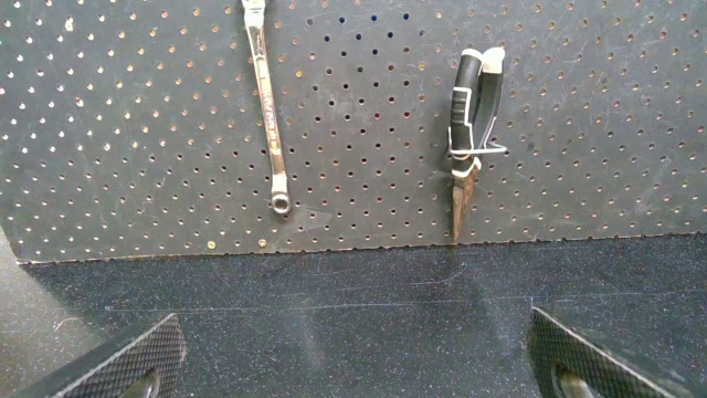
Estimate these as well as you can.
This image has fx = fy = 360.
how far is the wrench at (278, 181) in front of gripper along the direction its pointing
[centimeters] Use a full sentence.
The gripper's remaining advance to be level with the wrench at (278, 181) is 22.9 centimeters.
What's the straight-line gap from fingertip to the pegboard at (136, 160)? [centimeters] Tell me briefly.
The pegboard at (136, 160) sits 31.2 centimeters from the gripper's fingertips.
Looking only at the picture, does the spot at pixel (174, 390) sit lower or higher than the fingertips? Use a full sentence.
The spot at pixel (174, 390) is lower in the picture.
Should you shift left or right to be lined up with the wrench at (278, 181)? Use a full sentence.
With respect to the fingers, the wrench at (278, 181) is located on the left.
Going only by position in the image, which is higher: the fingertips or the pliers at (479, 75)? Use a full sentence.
The pliers at (479, 75) is higher in the image.
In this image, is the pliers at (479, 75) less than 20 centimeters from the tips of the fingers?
nope
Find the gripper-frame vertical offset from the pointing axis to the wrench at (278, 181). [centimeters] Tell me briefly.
It's 5.9 centimeters down in the gripper's frame.
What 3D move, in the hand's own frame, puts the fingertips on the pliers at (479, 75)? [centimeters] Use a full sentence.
It's 9.2 centimeters to the right, 3.6 centimeters up and 23.6 centimeters forward in the gripper's frame.
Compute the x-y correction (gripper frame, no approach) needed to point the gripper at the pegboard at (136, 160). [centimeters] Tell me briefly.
It's 20.9 centimeters to the left and 4.1 centimeters down.
